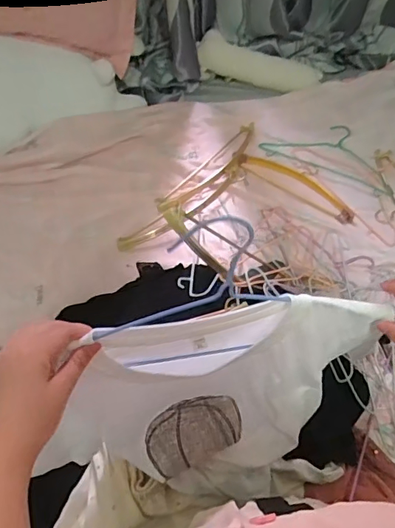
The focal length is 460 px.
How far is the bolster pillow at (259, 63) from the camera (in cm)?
133.4
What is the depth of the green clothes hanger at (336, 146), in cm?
127.5
